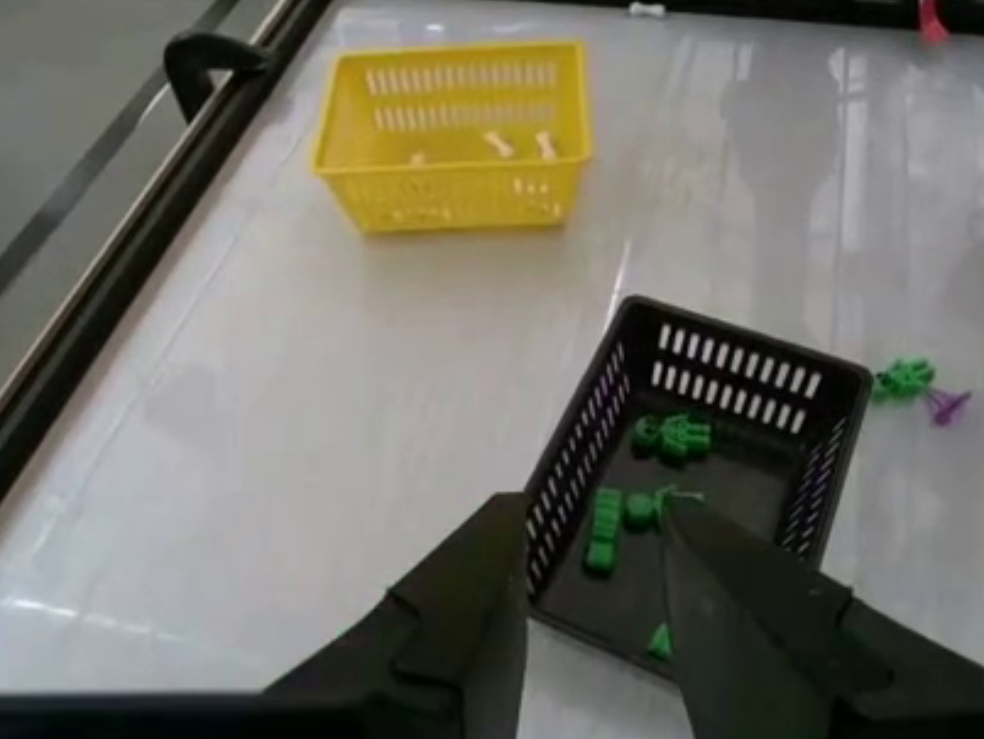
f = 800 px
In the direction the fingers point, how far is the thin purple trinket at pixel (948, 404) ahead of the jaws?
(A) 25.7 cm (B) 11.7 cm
A
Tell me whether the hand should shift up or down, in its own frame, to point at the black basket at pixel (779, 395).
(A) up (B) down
B
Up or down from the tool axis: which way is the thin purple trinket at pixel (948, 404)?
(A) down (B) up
A
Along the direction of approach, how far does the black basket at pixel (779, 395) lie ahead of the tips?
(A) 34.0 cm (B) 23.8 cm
B
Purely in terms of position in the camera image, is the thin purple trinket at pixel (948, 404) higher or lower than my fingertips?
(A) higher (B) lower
A
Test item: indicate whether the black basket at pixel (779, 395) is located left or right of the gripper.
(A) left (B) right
B
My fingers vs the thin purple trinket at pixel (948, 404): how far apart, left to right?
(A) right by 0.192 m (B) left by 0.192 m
A
